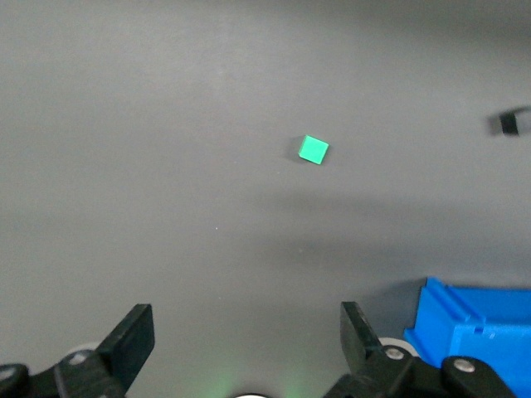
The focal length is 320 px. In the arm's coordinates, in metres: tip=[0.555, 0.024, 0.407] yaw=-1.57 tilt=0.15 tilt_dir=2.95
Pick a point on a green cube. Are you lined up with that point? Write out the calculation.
Green cube: pixel (314, 148)
Spot straight below the gripper: (268, 182)
Offset right in the image ≈ 0.075 m
Offset up in the image ≈ 0.059 m
Image right, in the arm's axes = (cos(yaw), sin(yaw)) = (cos(-1.57), sin(-1.57)) = (0.001, -1.000)
Image up, in the arm's axes = (-sin(yaw), cos(yaw)) = (1.000, 0.001)
Move = offset right × image right + offset up × image up = 0.075 × (0.001, -1.000) + 0.059 × (1.000, 0.001) = (0.059, -0.075) m
Goal = tip + move = (0.555, 0.024) + (0.059, -0.075) = (0.614, -0.051) m
Distance to move = √(0.059² + (-0.075)²) = 0.095 m
Lined up (within 0.02 m)? 0.095 ≥ 0.02, so no
